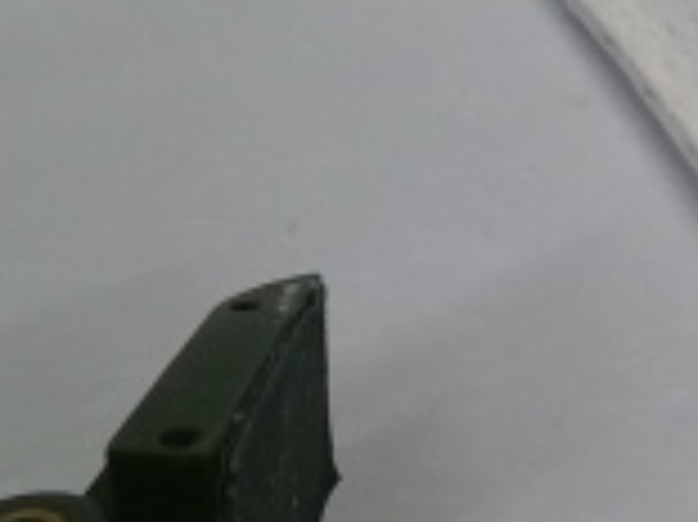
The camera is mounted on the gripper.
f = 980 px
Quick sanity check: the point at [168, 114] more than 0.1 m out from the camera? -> yes
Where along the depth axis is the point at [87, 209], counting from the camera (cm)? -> 14.8 cm or so.
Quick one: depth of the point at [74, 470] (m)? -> It's about 0.130 m away.
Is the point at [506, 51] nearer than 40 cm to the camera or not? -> yes
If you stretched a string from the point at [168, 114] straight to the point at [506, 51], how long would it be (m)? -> approx 0.058 m
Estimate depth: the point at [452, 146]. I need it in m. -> Maybe 0.161 m.
